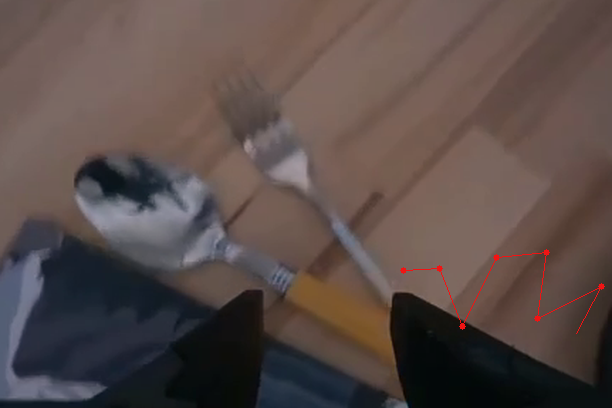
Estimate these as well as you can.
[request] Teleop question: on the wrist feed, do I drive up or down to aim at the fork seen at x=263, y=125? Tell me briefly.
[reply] Needs to go up.
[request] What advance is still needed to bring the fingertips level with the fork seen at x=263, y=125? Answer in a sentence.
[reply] The fork seen at x=263, y=125 is 107 mm ahead.
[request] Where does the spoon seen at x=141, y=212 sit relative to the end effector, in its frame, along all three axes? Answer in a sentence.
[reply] That's 72 mm to the left, 1 mm up and 82 mm forward.
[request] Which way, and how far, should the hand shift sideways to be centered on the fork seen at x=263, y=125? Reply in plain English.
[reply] 23 mm to the left to line up with the fork seen at x=263, y=125.
